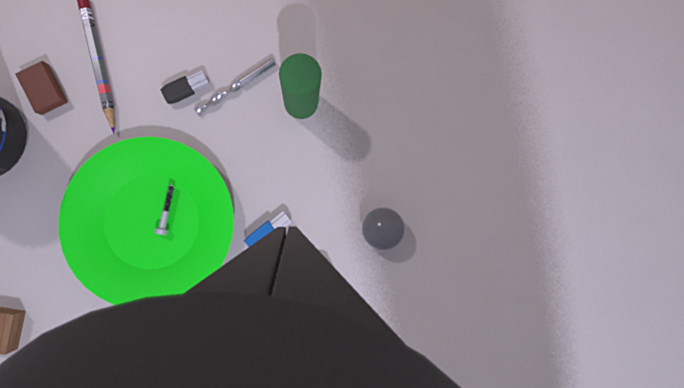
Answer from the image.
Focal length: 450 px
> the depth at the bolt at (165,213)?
The bolt at (165,213) sits about 369 mm away.
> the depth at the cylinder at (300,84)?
The cylinder at (300,84) sits about 317 mm away.
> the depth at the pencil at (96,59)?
The pencil at (96,59) sits about 373 mm away.
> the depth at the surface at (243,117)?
The surface at (243,117) sits about 391 mm away.
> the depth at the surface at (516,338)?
The surface at (516,338) sits about 402 mm away.
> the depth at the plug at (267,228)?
The plug at (267,228) sits about 374 mm away.
